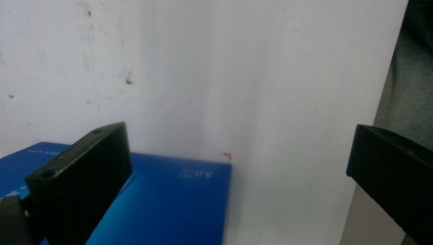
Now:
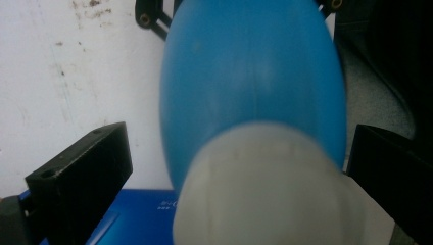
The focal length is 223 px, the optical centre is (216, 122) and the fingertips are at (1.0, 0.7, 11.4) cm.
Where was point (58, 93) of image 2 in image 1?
[82, 36]
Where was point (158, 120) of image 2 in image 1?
[190, 78]
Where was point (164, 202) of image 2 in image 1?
[186, 171]
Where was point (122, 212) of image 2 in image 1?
[138, 175]
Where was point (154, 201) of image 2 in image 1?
[174, 168]
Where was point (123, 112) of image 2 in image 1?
[150, 66]
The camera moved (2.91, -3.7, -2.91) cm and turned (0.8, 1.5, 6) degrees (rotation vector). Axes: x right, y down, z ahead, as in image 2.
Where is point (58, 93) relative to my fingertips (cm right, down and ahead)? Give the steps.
Same point in image 1: (82, 36)
Lens distortion: small
With the camera's turn undone = (82, 36) rotated by (-0.8, -1.5, -6) degrees = (66, 53)
Disparity in y = 53 - 93 = -40 px
Pixels from centre = 53 - 122 = -69 px
Depth = (focal length × move down - pixels from centre × move ahead) / disparity = (223 × (-3.7) - (-69) × (-2.91)) / (-40) = (-825.1 - 200.79) / (-40) = -1025.89 / (-40) = 25.6 cm
Right of the camera ≈ -18.4 cm
Down from the camera ≈ -3.4 cm
Offset = (right, down, depth) - fingertips = (-18.4, -3.4, 25.6) - (1.0, 0.7, 11.4) = (-19.4, -4.1, 14.2) cm
Would closing now pinch that exact spot? no
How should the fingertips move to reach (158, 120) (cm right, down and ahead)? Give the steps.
Same point in image 1: (190, 78)
Lens distortion: small
With the camera's turn undone = (190, 78) rotated by (-0.8, -1.5, -6) degrees = (180, 84)
Disparity in y = 84 - 120 = -36 px
Pixels from centre = 84 - 122 = -38 px
Depth = (focal length × move down - pixels from centre × move ahead) / disparity = (223 × (-3.7) - (-38) × (-2.91)) / (-36) = (-825.1 - 110.58) / (-36) = -935.68 / (-36) = 26.0 cm
Right of the camera = (x - centre x) × depth / focal length = (158 - 216) × 26.0 / 223 = -6.8 cm
Down from the camera = (y - centre y) × depth / focal length = (120 - 122) × 26.0 / 223 = -0.2 cm
Offset = (right, down, depth) - fingertips = (-6.8, -0.2, 26.0) - (1.0, 0.7, 11.4) = (-7.8, -0.9, 14.6) cm
Would closing now pinch that exact spot? no
